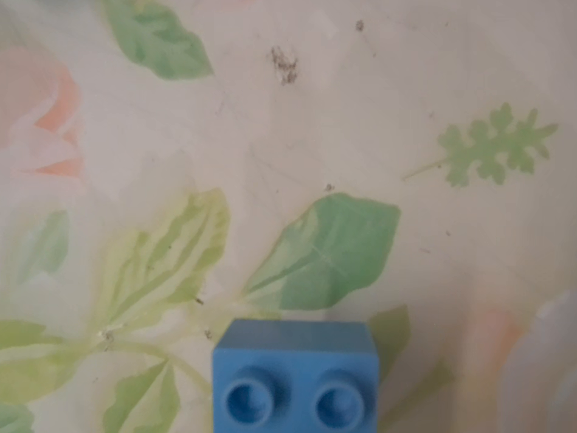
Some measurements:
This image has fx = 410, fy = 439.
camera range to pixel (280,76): 138 mm
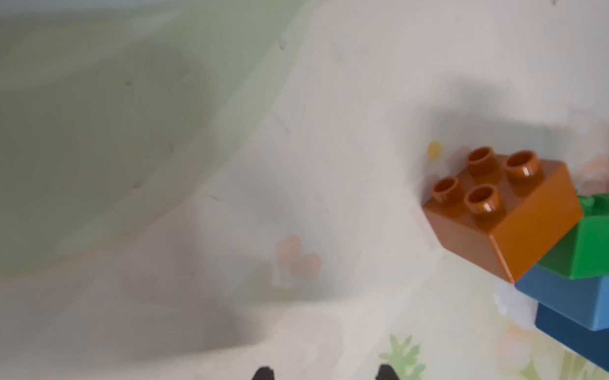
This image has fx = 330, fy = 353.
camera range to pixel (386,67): 108 mm
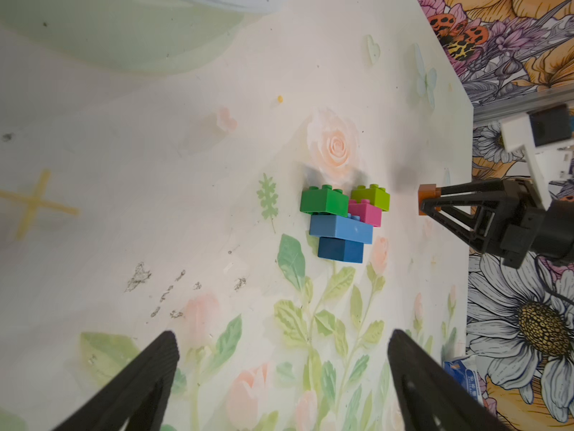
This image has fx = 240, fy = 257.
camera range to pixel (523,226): 254 mm
